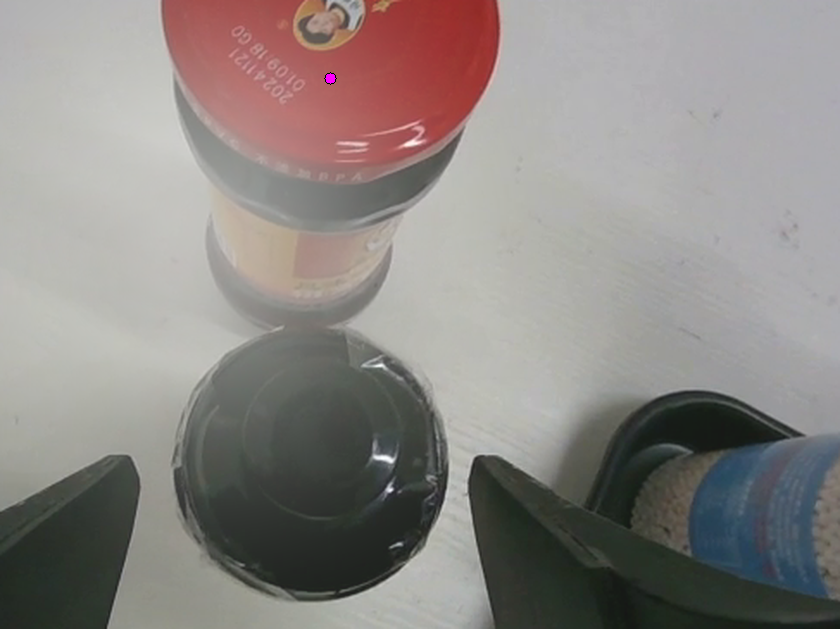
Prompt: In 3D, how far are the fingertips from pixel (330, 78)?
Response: 0.080 m

